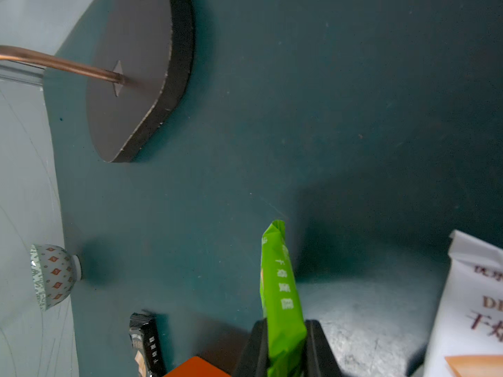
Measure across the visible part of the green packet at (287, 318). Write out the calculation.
True size ≈ 1.3 cm
Endpoints: (267, 320), (302, 317)
Apparent size = √((302 - 267)² + (320 - 317)²) = 35 px
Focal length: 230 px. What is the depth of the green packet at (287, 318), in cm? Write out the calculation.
Distance = focal length · true size / apparent size = 230 · 1.3 / 35 = 8.5 cm
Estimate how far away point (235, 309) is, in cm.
19.7
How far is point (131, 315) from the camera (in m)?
0.30
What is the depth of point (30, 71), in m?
0.49
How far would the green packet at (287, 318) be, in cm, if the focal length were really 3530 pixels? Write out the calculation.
Distance = focal length · true size / apparent size = 3530 · 1.3 / 35 = 131.1 cm
